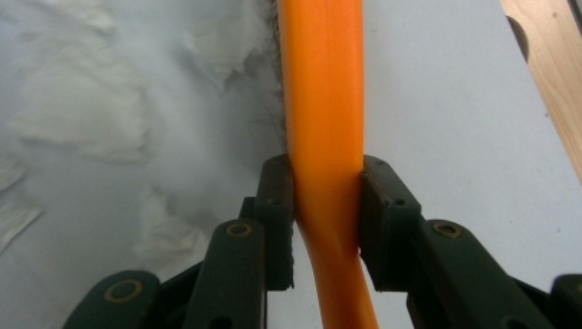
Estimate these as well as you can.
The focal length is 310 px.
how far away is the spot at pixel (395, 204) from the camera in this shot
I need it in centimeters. 7.5 centimeters
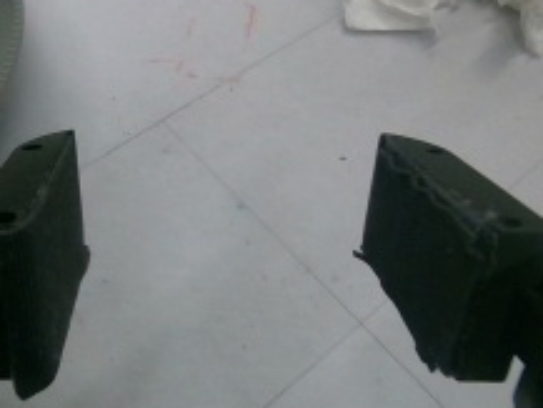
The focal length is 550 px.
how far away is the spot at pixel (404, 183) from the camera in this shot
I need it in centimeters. 9.9 centimeters
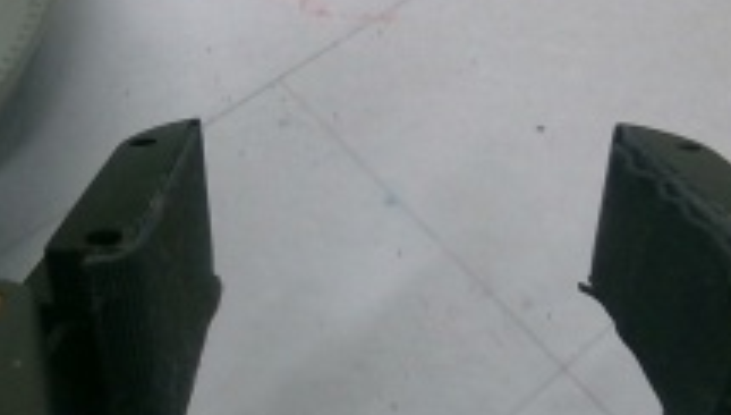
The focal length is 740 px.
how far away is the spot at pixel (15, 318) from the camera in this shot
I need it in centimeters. 7.6 centimeters
